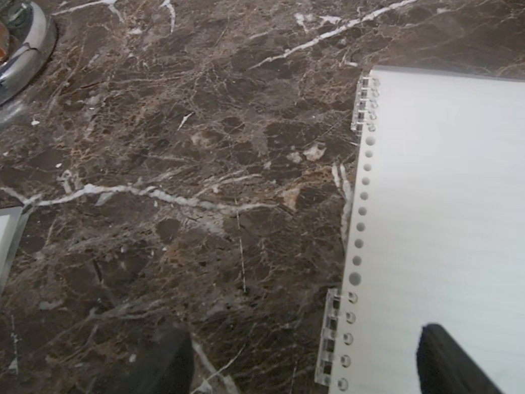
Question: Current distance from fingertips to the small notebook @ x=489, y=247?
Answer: 0.144 m

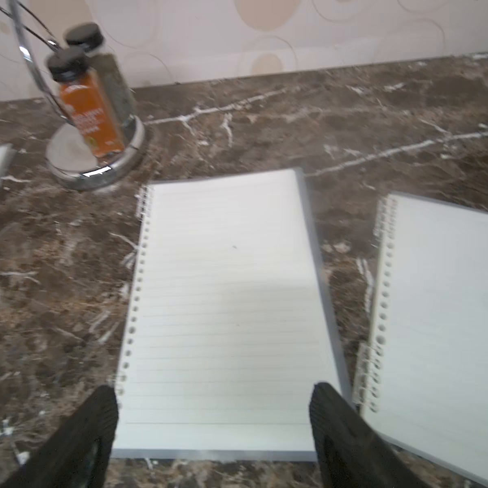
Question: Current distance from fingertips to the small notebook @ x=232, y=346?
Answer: 0.144 m

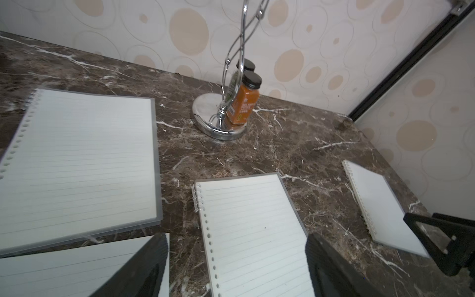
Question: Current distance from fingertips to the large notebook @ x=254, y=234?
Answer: 0.201 m

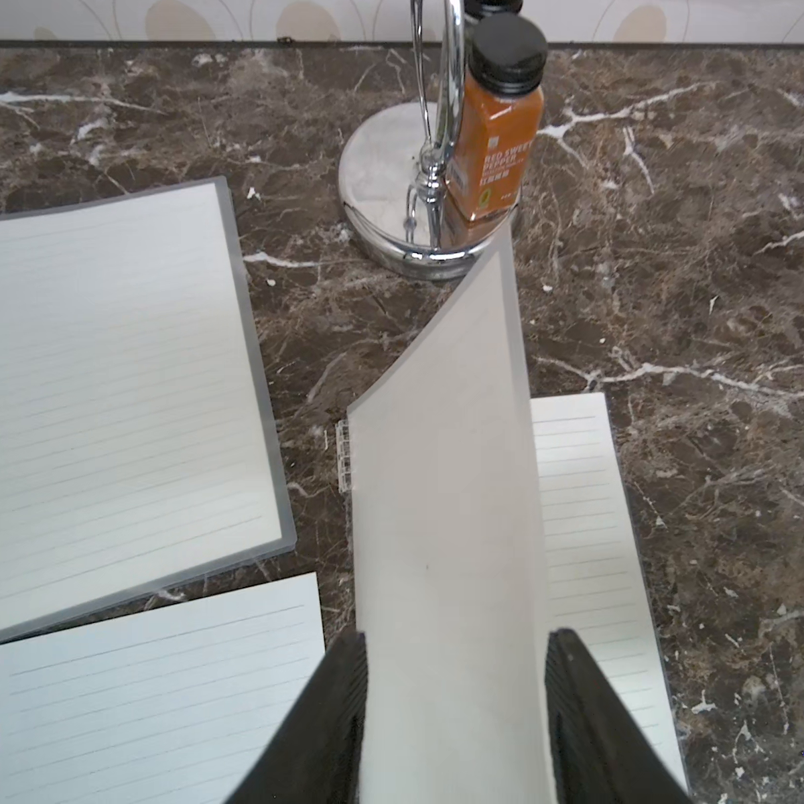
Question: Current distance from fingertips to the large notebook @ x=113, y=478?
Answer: 0.272 m

